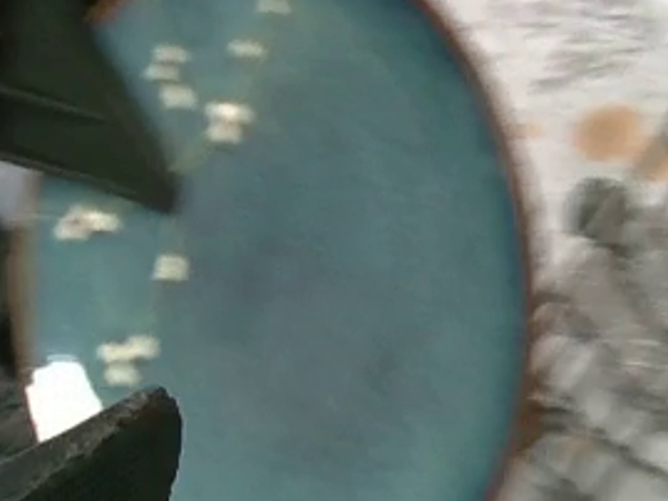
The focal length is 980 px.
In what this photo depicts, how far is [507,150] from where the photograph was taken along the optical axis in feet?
0.73

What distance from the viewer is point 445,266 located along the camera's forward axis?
24.0cm

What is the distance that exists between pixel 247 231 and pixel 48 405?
108 mm

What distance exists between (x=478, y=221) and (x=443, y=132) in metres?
0.02

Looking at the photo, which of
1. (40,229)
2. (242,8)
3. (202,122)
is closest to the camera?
(242,8)

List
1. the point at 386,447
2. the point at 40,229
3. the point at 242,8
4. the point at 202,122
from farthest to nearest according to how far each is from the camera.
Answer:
the point at 40,229 > the point at 202,122 > the point at 242,8 > the point at 386,447

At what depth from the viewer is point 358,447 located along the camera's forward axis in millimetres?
267

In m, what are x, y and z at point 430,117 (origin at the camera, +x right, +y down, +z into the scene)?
(0.024, -0.033, 0.241)

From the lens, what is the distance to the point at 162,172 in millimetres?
326

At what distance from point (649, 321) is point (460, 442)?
10.35 inches

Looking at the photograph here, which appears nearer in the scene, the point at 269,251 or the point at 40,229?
the point at 269,251

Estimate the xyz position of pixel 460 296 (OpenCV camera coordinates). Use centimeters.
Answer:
(3.1, 1.1, 23.7)

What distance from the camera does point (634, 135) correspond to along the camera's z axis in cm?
53.2

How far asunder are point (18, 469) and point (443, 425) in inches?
5.77

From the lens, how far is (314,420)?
0.28m

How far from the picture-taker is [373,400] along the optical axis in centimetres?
26.4

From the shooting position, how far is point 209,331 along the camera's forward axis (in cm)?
31.7

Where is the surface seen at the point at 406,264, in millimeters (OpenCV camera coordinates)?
(19, 4, 253)

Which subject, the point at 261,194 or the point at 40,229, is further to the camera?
the point at 40,229

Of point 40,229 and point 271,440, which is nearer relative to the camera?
point 271,440

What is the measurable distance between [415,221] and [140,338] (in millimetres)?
127

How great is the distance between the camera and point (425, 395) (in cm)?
24.8

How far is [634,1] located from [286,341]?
0.40 metres
